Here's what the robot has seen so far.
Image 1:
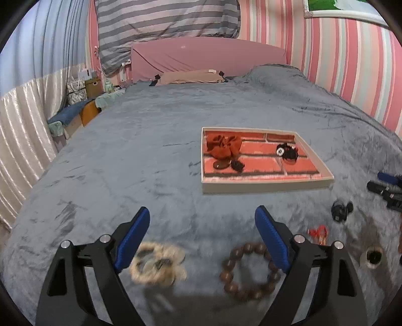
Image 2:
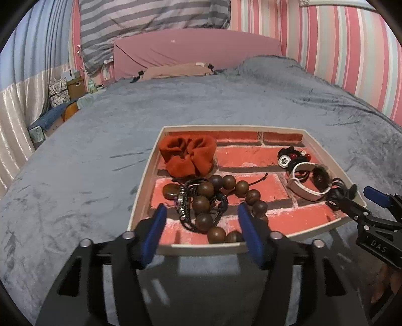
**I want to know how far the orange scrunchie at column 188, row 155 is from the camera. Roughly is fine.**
About 214 mm

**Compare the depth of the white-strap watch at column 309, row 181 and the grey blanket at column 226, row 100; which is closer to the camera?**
The white-strap watch

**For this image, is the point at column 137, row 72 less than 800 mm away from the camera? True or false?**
False

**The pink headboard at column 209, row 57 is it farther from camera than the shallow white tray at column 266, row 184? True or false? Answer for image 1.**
True

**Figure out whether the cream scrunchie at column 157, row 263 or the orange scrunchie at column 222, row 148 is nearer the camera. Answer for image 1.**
The cream scrunchie

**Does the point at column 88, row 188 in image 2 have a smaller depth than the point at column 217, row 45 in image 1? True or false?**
True

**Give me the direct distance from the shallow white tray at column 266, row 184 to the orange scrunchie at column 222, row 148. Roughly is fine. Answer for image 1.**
About 139 mm

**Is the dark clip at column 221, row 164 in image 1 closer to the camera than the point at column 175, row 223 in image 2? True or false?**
False

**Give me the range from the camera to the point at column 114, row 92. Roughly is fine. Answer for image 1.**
About 1466 mm

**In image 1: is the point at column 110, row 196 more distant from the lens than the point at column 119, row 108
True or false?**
False

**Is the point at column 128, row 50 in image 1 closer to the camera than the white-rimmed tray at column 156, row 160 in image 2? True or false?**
False

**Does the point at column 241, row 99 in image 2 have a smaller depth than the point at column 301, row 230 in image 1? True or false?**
False

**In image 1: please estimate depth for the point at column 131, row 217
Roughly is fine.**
About 252 mm

